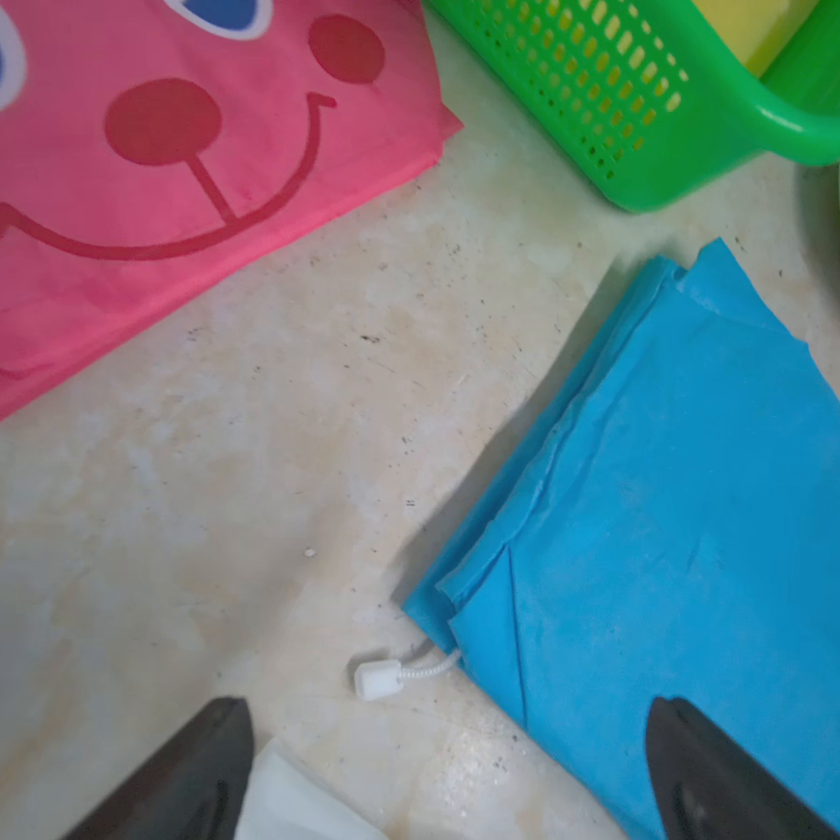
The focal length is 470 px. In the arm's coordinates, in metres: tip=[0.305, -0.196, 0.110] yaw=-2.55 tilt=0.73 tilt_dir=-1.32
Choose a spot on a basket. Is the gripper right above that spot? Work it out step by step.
Basket: at (626, 74)
Going straight down, the gripper lands at: (363, 628)
Offset right in the image: about 0.089 m
Offset up in the image: about 0.203 m
Image right, in the arm's axes = (cos(yaw), sin(yaw)) = (cos(-2.55), sin(-2.55)) = (-0.830, -0.558)
Image up, in the arm's axes = (-sin(yaw), cos(yaw)) = (0.558, -0.830)
Move = offset right * image right + offset up * image up = 0.089 * (-0.830, -0.558) + 0.203 * (0.558, -0.830) = (0.039, -0.218) m
Target = tip + move = (0.305, -0.196) + (0.039, -0.218) = (0.344, -0.414) m
Distance to move = sqrt(0.039^2 + (-0.218)^2) = 0.221 m
Lined up (within 0.02 m)? 0.221 >= 0.02, so no
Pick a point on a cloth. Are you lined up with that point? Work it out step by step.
Cloth: at (696, 547)
Going straight down, the gripper lands at: (363, 628)
Offset right in the image: about 0.148 m
Offset up in the image: about 0.029 m
Image right, in the arm's axes = (cos(yaw), sin(yaw)) = (cos(-2.55), sin(-2.55)) = (-0.830, -0.558)
Image up, in the arm's axes = (-sin(yaw), cos(yaw)) = (0.558, -0.830)
Move = offset right * image right + offset up * image up = 0.148 * (-0.830, -0.558) + 0.029 * (0.558, -0.830) = (-0.107, -0.107) m
Target = tip + move = (0.305, -0.196) + (-0.107, -0.107) = (0.198, -0.303) m
Distance to move = sqrt((-0.107)^2 + (-0.107)^2) = 0.151 m
Lined up (within 0.02 m)? 0.151 >= 0.02, so no
